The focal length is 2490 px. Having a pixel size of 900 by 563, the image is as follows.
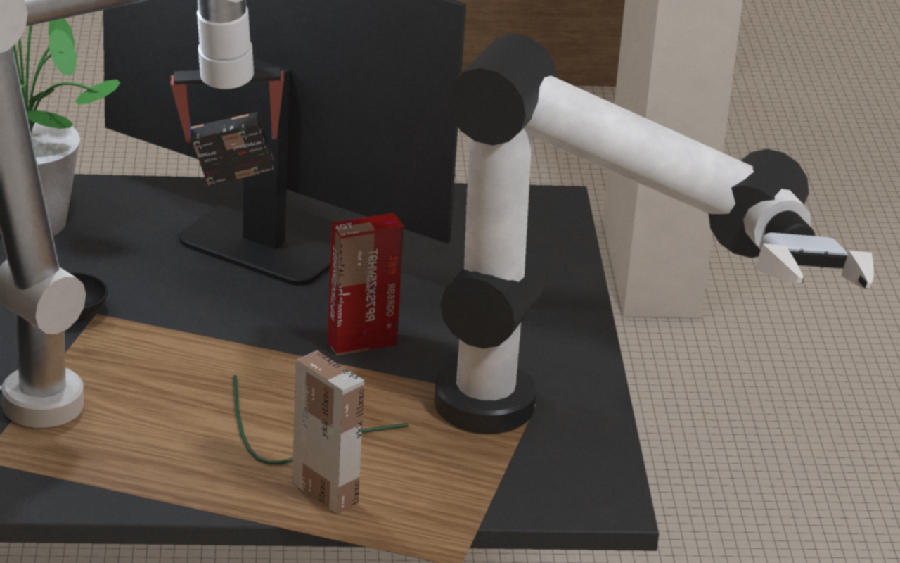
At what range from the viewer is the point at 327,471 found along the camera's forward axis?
2968mm

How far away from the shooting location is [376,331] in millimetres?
3285

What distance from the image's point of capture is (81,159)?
16.802 feet

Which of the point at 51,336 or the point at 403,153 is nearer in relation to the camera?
the point at 51,336

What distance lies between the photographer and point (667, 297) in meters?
4.69

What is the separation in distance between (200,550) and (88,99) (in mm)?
985

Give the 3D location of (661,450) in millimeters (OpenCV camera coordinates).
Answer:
(370, 295, 4343)

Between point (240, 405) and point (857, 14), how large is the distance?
3.15 metres

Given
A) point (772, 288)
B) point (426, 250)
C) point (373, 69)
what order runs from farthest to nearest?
point (772, 288) → point (426, 250) → point (373, 69)

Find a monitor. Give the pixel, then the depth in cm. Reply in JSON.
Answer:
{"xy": [332, 121], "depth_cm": 337.0}

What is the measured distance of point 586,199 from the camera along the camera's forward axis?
3.68m

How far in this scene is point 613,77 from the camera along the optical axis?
5.54m

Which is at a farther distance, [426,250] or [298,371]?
[426,250]

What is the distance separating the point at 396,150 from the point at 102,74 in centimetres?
224.7

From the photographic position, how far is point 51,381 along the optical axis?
121.59 inches

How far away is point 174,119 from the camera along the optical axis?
351.4 centimetres

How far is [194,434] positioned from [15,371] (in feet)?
0.80

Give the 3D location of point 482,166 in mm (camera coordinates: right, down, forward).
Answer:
(39, -138, 2984)
